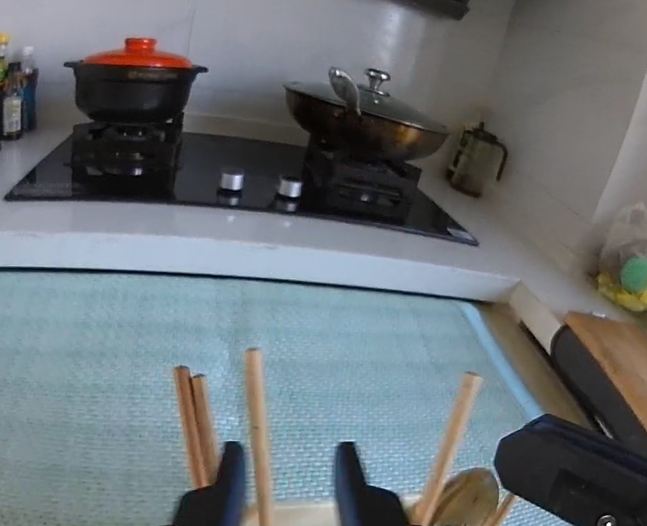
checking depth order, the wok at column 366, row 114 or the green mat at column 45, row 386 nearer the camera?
The green mat.
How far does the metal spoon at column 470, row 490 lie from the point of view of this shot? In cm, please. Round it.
18 centimeters.
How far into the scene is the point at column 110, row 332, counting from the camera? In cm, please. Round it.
39 centimeters.
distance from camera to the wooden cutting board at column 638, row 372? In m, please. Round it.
0.47 meters.
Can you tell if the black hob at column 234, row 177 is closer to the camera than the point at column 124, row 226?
Nope.
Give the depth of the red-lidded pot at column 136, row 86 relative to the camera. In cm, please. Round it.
59 centimeters.
